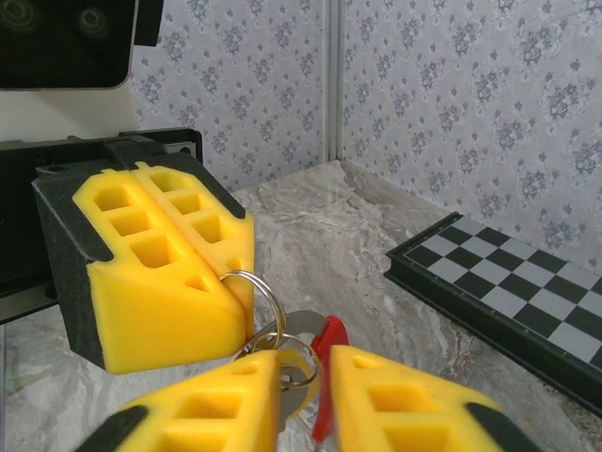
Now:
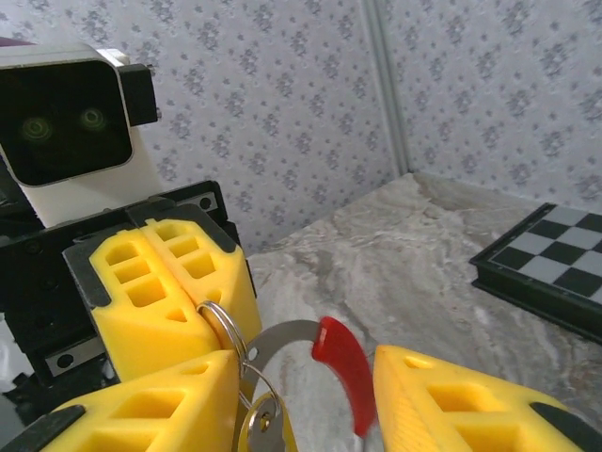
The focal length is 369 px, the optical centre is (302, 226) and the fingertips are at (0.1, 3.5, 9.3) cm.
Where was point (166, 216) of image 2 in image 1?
[160, 162]
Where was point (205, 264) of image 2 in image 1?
[211, 226]
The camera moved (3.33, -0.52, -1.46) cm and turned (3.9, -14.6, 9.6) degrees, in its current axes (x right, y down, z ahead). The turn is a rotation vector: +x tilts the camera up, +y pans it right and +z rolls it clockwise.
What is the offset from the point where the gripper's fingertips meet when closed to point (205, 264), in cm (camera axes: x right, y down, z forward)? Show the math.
Match in image 1: (211, 226)
Lens distortion: small
Corrected for the turn = (211, 226) rotated by (-3.9, 14.6, -9.6) degrees = (310, 258)
Shift in x = 310 − 205 = 105 px
Pixels from centre = 310 − 302 = 8 px
Depth = (focal length × move right − pixels from centre × move ahead) / shift = (369 × 3.33 − 8 × (-1.46)) / 105 = (1228.77 − (-11.68)) / 105 = 1240.45 / 105 = 11.8 cm
Right of the camera = (x − centre x) × depth / focal length = (205 − 302) × 11.8 / 369 = -3.1 cm
Down from the camera = (y − centre y) × depth / focal length = (264 − 226) × 11.8 / 369 = 1.2 cm
Offset = (right, down, depth) − fingertips = (-3.1, 1.2, 11.8) − (0.1, 3.5, 9.3) = (-3.2, -2.3, 2.5) cm
Between the fingers? no
